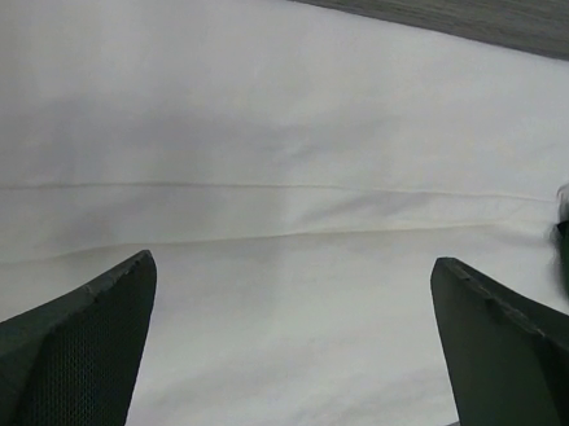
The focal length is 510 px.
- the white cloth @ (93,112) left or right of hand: Left.
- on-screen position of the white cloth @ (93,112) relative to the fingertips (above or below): Above.
